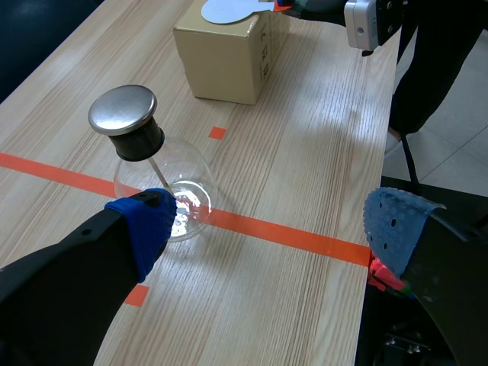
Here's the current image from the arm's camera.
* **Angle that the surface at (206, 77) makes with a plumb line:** 0°
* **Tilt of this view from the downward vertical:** 33°
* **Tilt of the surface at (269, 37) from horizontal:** 87°
